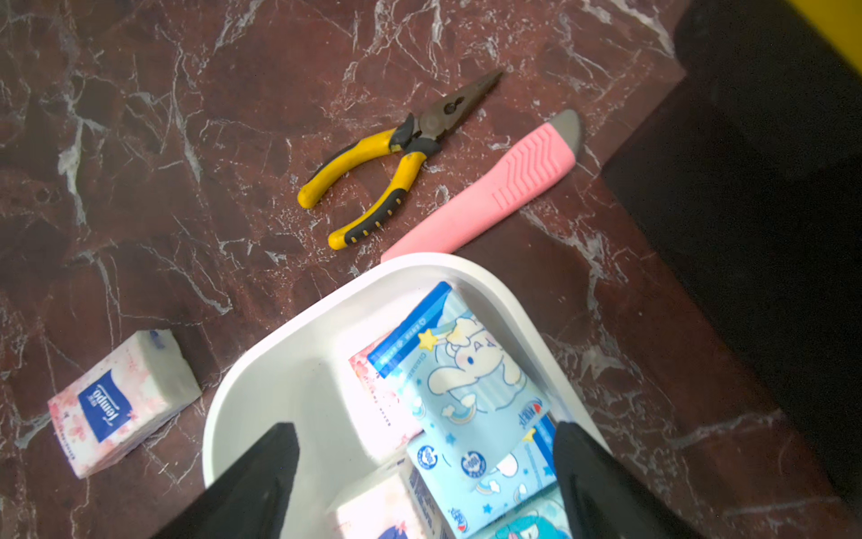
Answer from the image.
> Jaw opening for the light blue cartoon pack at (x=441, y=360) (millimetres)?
49mm
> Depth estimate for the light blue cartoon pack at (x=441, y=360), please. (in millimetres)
139mm
